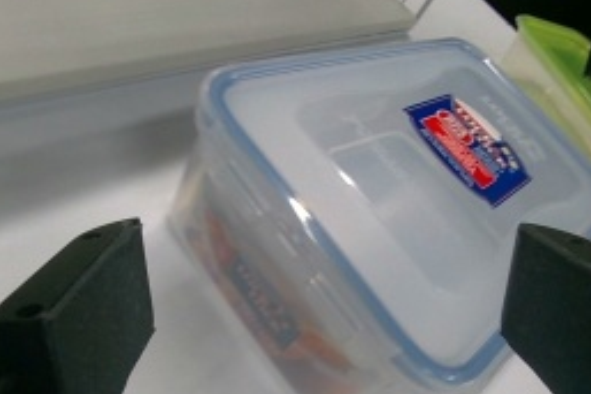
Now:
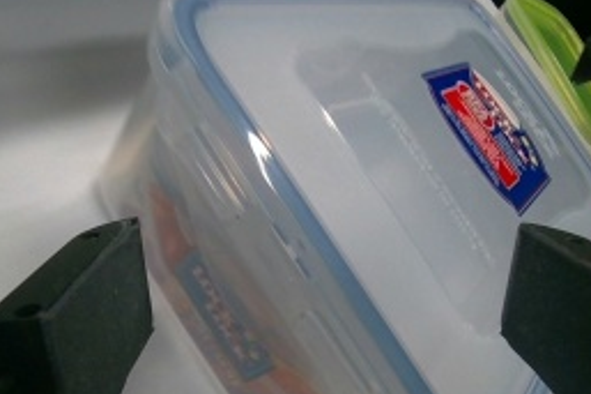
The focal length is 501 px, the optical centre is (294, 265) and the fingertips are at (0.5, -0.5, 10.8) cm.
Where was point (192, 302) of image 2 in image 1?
[240, 294]
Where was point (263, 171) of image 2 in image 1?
[274, 185]
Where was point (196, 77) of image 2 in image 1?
[226, 132]
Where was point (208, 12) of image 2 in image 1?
[233, 88]
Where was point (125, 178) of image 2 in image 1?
[187, 209]
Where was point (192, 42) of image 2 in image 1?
[221, 110]
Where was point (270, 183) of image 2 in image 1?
[278, 196]
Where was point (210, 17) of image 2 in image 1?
[235, 91]
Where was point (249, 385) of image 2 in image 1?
[286, 352]
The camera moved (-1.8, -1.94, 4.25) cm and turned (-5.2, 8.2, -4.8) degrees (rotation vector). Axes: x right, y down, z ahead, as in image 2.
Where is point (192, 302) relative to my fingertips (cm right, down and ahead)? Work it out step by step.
In image 1: (240, 294)
Lens distortion: small
With the camera's turn undone = (240, 294) rotated by (5.2, -8.2, 4.8) degrees = (166, 241)
Parallax in y = 241 - 302 = -61 px
Pixels from centre = 241 - 265 = -24 px
Depth = (focal length * move down - pixels from centre * move ahead) / parallax = (501 * (-1.94) - (-24) * 4.25) / (-61) = (-971.94 - (-102)) / (-61) = -869.94 / (-61) = 14.3 cm
Right of the camera = (x - centre x) * depth / focal length = (192 - 294) * 14.3 / 501 = -2.9 cm
Down from the camera = (y - centre y) * depth / focal length = (302 - 265) * 14.3 / 501 = 1.1 cm
From the fingertips = (right, down, depth) - fingertips = (-2.9, 1.1, 14.3) - (0.5, -0.5, 10.8) = (-3.4, 1.6, 3.5) cm
If I closed now, would that point be between the fingertips? no
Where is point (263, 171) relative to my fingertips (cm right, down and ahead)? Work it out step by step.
In image 1: (274, 185)
Lens distortion: small
With the camera's turn undone = (274, 185) rotated by (5.2, -8.2, 4.8) degrees = (209, 131)
Parallax in x = 209 - 263 = -54 px
Pixels from centre = 209 - 294 = -85 px
Depth = (focal length * move right - pixels from centre * move ahead) / parallax = (501 * (-1.8) - (-85) * 4.25) / (-54) = (-901.8 - (-361.25)) / (-54) = -540.55 / (-54) = 10.0 cm
Right of the camera = (x - centre x) * depth / focal length = (263 - 294) * 10.0 / 501 = -0.6 cm
Down from the camera = (y - centre y) * depth / focal length = (171 - 265) * 10.0 / 501 = -1.9 cm
From the fingertips = (right, down, depth) - fingertips = (-0.6, -1.9, 10.0) - (0.5, -0.5, 10.8) = (-1.1, -1.4, -0.8) cm
If I closed now, would that point be between the fingertips? maybe
